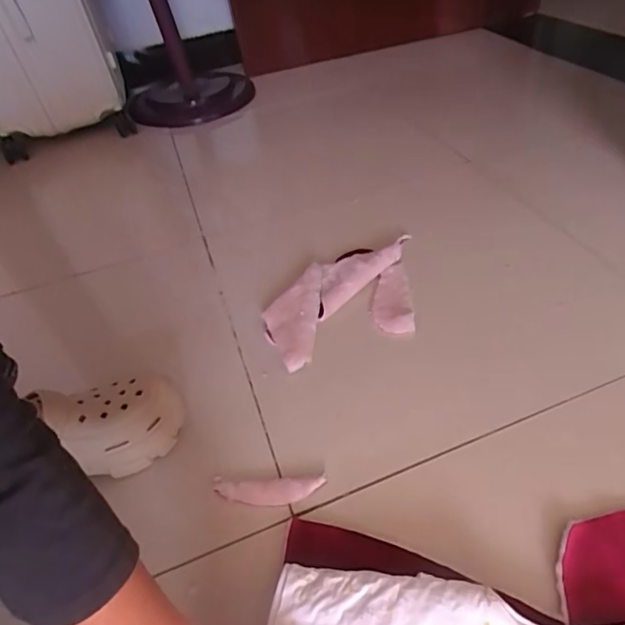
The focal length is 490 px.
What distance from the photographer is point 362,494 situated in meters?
0.541

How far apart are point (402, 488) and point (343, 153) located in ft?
3.480

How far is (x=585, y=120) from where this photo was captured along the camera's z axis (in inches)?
48.39

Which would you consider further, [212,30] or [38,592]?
[212,30]

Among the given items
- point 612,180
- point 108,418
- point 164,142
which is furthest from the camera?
point 164,142

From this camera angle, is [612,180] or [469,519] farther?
[612,180]

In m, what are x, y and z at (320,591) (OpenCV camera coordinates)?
(0.008, 0.251, 0.447)

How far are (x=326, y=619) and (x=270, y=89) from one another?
138.5 cm

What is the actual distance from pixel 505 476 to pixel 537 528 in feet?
0.198

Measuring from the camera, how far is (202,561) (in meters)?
0.517

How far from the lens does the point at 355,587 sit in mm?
444

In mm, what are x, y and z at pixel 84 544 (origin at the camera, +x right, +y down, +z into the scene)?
(-143, 147, 324)

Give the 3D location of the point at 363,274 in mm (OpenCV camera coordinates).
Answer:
(82, -60, 756)

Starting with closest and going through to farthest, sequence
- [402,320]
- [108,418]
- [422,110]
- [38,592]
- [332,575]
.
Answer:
[38,592]
[332,575]
[108,418]
[402,320]
[422,110]

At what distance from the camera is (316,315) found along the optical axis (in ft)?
2.338

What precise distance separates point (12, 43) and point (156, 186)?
1.304ft

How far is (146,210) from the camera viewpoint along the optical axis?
1277mm

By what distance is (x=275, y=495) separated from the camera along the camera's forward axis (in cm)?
54.7

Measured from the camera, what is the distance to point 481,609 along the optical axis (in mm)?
408

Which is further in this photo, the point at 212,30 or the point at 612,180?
the point at 212,30

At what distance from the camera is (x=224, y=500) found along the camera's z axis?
55.5cm

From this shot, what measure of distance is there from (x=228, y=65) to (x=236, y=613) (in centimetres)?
131.9

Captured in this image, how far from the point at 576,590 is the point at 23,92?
124.5 cm
